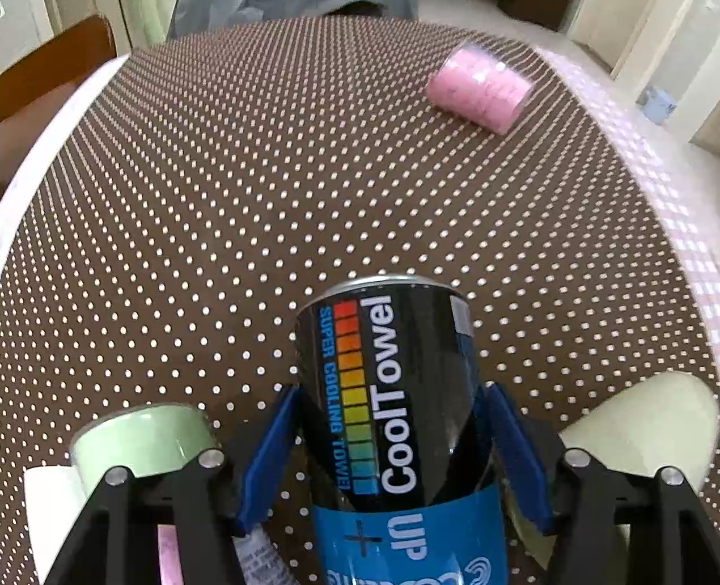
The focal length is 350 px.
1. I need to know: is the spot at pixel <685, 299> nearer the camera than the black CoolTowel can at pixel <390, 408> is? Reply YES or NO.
NO
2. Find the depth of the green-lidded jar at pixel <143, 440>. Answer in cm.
Roughly 9.2 cm from the viewpoint.
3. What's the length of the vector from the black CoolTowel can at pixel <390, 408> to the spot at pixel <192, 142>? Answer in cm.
Straight line: 25.2 cm.
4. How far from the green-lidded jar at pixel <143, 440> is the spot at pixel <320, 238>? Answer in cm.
It comes to 13.8 cm.
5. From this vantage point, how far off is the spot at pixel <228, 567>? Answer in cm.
I'd estimate 4.7 cm.
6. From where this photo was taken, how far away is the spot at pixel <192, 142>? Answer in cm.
23.5 cm or so.
